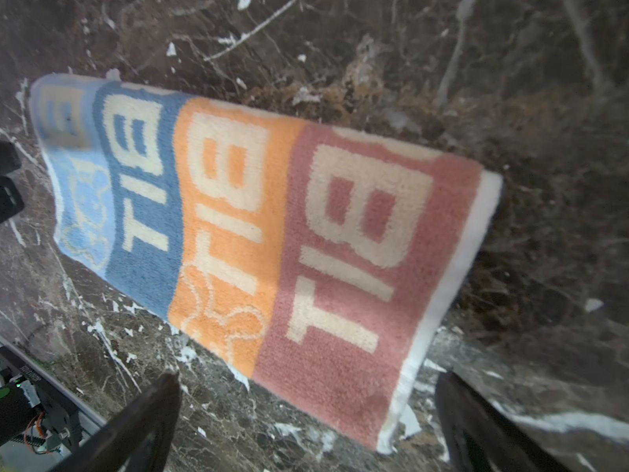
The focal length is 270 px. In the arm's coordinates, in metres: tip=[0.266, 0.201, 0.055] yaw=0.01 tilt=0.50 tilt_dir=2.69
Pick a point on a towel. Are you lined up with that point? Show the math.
Towel: pixel (291, 235)
Spot straight below the gripper: (330, 342)
Gap right in the picture ≈ -0.018 m
Gap up in the picture ≈ 0.045 m
Picture right, in the arm's axes = (cos(yaw), sin(yaw)) = (cos(0.01), sin(0.01)) = (1.000, 0.010)
Picture up, in the arm's axes = (-sin(yaw), cos(yaw)) = (-0.010, 1.000)
Move = gap right · picture right + gap up · picture up = -0.018 · (1.000, 0.010) + 0.045 · (-0.010, 1.000) = (-0.018, 0.045) m
New position = tip + move = (0.266, 0.201) + (-0.018, 0.045) = (0.248, 0.246) m
Distance to move = √((-0.018)² + 0.045²) = 0.048 m
Lined up (within 0.02 m)? 0.048 ≥ 0.02, so no
